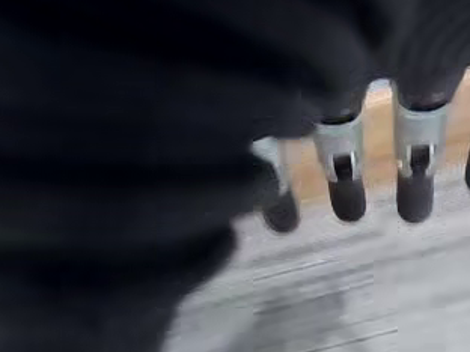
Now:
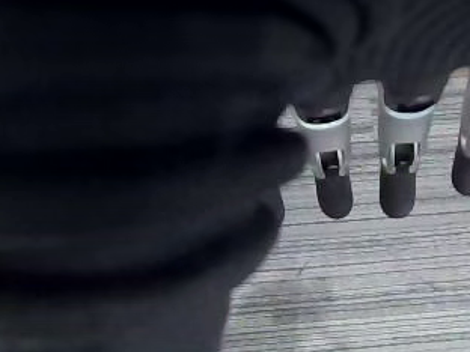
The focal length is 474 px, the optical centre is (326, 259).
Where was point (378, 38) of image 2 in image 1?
on the gripper
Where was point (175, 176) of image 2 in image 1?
moved
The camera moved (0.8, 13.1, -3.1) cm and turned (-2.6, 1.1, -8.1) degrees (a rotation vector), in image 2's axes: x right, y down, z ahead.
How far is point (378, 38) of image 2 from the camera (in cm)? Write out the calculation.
Match in image 1: it moves with the camera, so can't triangulate
Estimated depth ≈ 7.5 cm
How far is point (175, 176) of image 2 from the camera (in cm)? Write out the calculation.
Match in image 1: it moved, so can't triangulate
Estimated depth ≈ 7.0 cm
